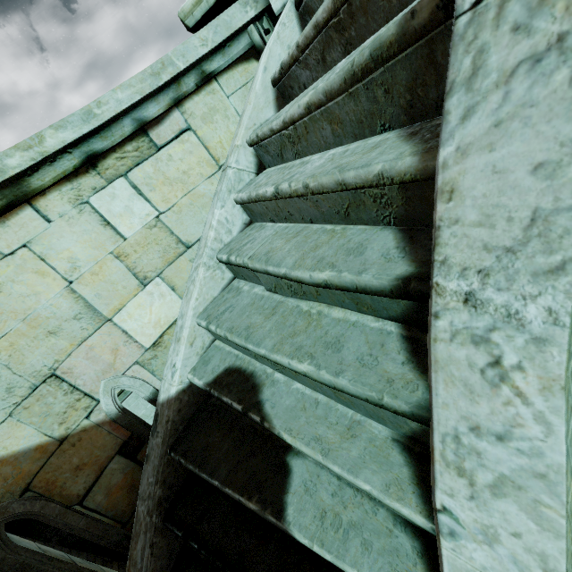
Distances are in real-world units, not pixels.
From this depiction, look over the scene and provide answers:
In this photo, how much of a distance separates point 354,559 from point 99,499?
2.14 meters

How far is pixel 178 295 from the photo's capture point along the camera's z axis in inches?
107

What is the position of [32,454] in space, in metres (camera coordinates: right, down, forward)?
(-1.77, 1.17, 1.99)

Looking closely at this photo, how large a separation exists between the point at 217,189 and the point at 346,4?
63.7 inches

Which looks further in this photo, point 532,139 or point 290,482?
point 290,482

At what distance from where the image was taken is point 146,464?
2.29 meters

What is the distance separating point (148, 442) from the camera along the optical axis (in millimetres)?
2348

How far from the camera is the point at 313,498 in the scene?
4.37 ft

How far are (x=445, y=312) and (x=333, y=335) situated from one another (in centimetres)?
59

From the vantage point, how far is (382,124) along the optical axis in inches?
44.5

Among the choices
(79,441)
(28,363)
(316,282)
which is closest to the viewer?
(316,282)

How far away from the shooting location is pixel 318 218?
1.52 m

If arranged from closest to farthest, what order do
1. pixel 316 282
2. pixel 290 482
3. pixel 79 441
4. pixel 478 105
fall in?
1. pixel 478 105
2. pixel 316 282
3. pixel 290 482
4. pixel 79 441

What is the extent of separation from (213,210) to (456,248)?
2176mm

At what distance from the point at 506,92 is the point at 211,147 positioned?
102 inches

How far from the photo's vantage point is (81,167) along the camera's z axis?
2.23m

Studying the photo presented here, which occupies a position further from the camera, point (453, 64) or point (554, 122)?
point (453, 64)

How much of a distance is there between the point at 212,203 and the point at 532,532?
8.65ft

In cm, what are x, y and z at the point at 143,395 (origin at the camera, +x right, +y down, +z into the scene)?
(-127, 97, 255)

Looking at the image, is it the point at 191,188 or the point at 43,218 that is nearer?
the point at 43,218

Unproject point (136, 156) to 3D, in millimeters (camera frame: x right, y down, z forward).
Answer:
(-1277, -1102, 2439)

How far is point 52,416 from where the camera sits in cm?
210

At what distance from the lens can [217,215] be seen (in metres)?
2.41
